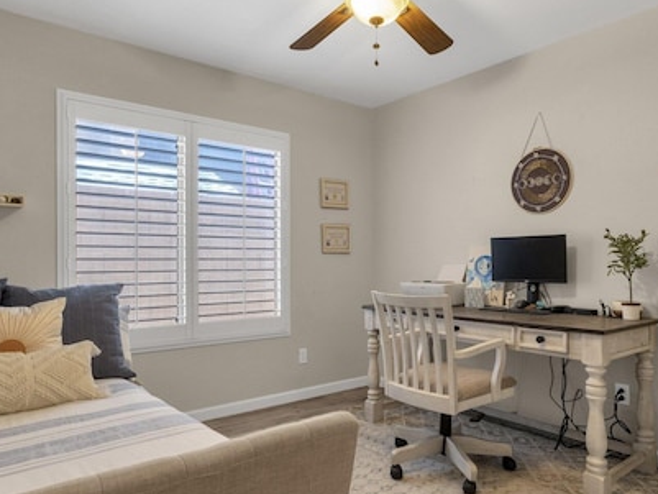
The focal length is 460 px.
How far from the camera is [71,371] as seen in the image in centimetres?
178

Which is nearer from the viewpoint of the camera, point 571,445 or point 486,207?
point 571,445

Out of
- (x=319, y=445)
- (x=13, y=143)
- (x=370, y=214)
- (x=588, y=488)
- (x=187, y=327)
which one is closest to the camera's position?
(x=319, y=445)

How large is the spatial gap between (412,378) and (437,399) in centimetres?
19

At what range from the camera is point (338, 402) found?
3.73 m

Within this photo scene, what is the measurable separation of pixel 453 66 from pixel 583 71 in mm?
899

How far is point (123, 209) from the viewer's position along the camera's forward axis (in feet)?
9.96

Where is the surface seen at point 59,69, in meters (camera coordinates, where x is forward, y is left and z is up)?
(2.88, 1.63, 1.07)

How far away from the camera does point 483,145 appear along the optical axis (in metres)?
3.48

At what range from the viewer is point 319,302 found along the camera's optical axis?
3988 mm

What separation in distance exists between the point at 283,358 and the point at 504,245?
76.0 inches

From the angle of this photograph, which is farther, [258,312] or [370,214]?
[370,214]

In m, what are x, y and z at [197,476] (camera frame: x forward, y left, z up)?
(0.69, 0.20, -0.35)

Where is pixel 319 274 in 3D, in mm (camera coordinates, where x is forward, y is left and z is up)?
(3997, 76, -249)

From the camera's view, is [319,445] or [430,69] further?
[430,69]

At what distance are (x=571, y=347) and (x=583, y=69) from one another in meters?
1.80

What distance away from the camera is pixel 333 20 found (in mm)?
2233

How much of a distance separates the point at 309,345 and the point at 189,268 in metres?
1.23

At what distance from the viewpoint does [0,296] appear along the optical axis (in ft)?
6.98

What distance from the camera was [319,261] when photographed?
4.00 metres

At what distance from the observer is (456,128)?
3.68 m

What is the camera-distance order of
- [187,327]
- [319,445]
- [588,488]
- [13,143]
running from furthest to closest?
1. [187,327]
2. [13,143]
3. [588,488]
4. [319,445]

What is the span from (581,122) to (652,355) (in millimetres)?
1477
